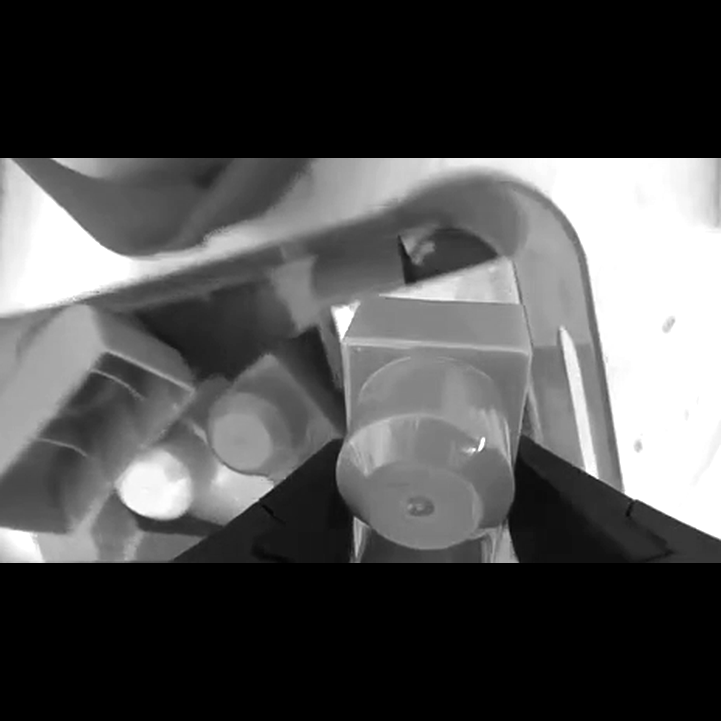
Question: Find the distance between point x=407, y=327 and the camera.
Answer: Around 8.3 cm.

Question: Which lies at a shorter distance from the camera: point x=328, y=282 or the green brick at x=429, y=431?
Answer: It's the green brick at x=429, y=431.

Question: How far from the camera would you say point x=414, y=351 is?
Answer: I'd estimate 7.9 cm.

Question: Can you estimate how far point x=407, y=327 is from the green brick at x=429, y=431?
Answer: I get 2.1 cm.

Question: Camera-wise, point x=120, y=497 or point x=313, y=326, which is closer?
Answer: Point x=120, y=497 is in front.

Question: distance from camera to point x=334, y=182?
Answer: Estimated at 18.4 cm.

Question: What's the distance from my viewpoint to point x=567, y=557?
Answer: About 7.3 cm.

